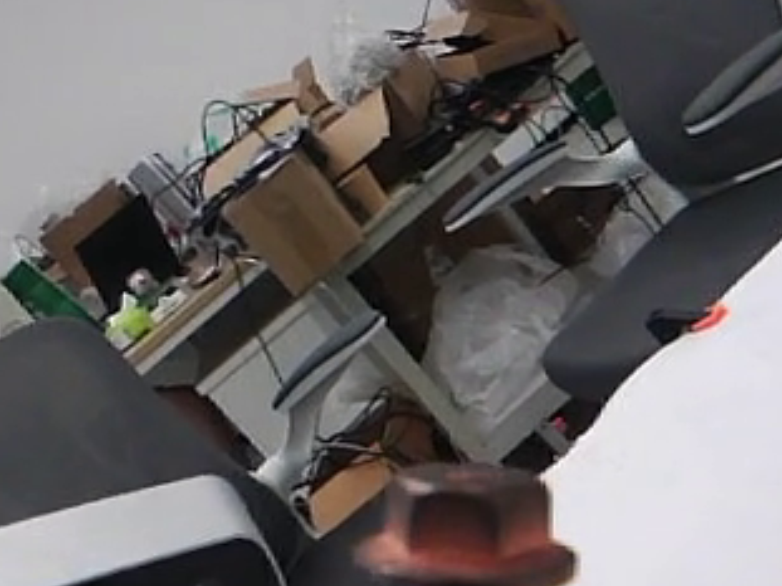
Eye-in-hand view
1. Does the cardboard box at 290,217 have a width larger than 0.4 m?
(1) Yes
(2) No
2
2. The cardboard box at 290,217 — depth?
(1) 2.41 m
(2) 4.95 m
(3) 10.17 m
1
